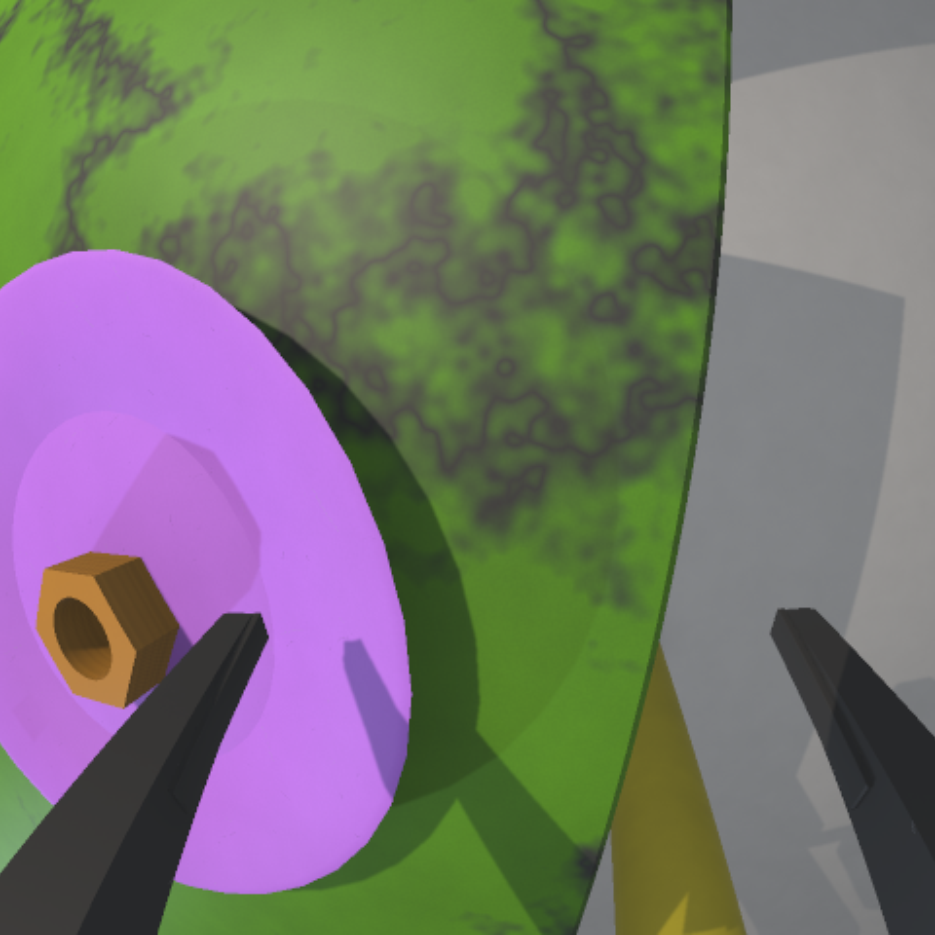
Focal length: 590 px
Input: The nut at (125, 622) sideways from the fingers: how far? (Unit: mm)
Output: left: 101
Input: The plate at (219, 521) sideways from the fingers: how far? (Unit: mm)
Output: left: 77
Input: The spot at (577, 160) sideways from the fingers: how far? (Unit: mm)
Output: right: 14
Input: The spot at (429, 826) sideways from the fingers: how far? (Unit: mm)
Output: left: 26
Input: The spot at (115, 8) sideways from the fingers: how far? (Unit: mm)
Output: left: 139
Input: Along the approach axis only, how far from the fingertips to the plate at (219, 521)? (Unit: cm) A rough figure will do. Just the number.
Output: 4
